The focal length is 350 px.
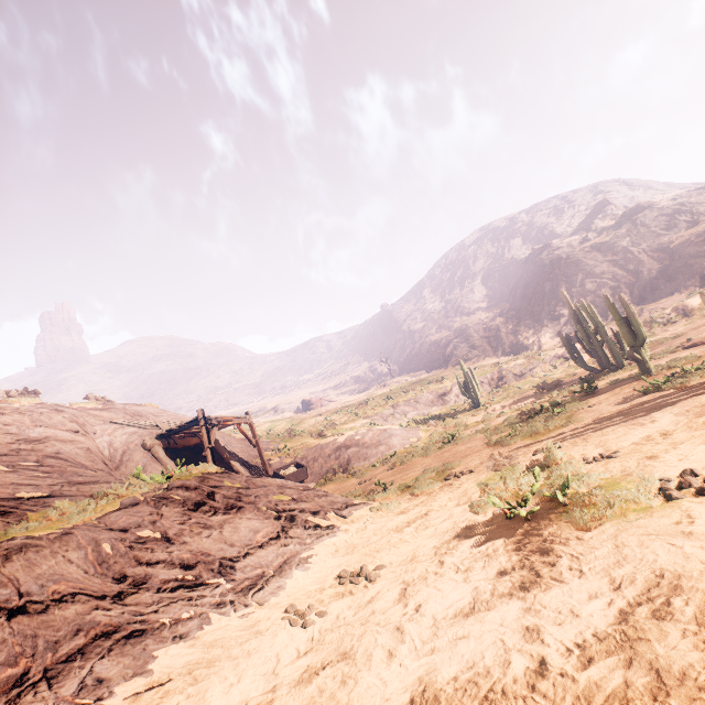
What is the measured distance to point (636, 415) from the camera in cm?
877

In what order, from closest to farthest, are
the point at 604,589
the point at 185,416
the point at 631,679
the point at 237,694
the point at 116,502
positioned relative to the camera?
the point at 631,679 → the point at 604,589 → the point at 237,694 → the point at 116,502 → the point at 185,416

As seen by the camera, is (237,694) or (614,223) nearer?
(237,694)

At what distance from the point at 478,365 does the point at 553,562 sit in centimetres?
4922

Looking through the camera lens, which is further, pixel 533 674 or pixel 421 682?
pixel 421 682

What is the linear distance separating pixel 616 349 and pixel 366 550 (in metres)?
18.3

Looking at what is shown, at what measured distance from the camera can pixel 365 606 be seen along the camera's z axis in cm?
454

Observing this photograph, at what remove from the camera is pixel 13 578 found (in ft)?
14.4

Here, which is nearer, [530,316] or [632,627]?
[632,627]

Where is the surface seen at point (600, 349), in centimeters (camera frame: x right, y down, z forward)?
(1361, -15, 1931)

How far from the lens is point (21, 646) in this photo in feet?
12.7

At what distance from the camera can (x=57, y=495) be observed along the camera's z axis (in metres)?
8.30

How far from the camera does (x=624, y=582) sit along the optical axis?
3.19m

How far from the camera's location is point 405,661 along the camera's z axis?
325 cm

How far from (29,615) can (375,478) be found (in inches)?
478

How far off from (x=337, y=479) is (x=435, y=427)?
848 cm

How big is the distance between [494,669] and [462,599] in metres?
1.16

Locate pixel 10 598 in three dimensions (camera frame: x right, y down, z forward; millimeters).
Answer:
(-4040, 2908, 4164)

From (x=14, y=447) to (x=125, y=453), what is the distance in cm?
316

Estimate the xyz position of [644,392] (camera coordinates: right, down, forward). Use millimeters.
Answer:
(8854, 1217, 10672)

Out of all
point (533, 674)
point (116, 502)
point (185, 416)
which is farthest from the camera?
point (185, 416)

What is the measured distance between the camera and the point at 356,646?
3.79 m

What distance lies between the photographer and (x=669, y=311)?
99.5 ft
